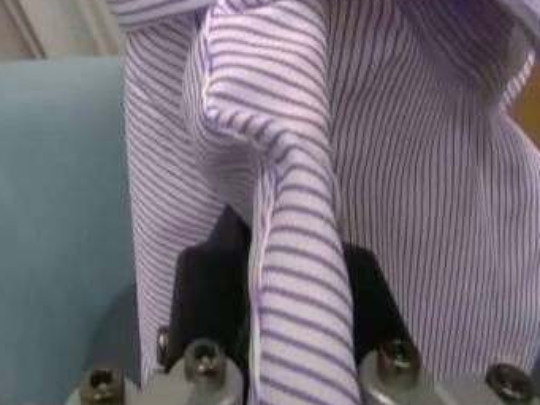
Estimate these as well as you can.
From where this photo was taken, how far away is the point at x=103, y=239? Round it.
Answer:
~75cm
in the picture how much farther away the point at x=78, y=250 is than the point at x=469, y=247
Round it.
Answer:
~58cm
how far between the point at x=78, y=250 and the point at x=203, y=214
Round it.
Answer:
~67cm
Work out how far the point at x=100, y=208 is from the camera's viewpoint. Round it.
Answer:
~72cm
